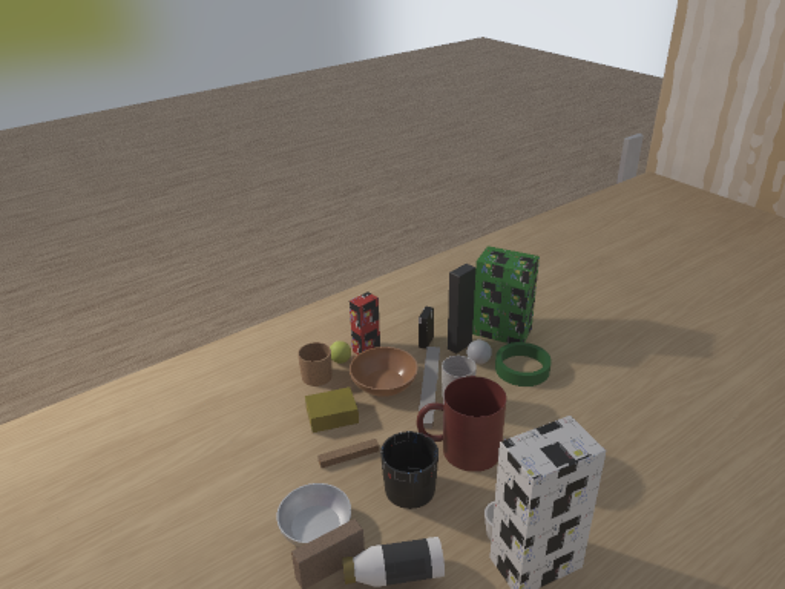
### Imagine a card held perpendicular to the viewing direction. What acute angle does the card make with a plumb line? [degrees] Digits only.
32

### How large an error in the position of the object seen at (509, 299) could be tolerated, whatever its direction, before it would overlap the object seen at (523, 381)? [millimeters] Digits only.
17

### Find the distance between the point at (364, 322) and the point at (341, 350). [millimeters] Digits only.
63

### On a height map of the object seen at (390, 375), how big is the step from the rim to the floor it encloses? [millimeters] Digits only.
32

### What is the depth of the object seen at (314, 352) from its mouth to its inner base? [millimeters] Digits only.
50

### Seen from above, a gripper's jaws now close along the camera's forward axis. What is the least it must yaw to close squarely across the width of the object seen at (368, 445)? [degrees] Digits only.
21

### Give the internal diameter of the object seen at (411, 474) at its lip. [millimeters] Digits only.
73

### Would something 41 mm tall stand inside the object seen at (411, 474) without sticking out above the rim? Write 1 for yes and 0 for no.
1

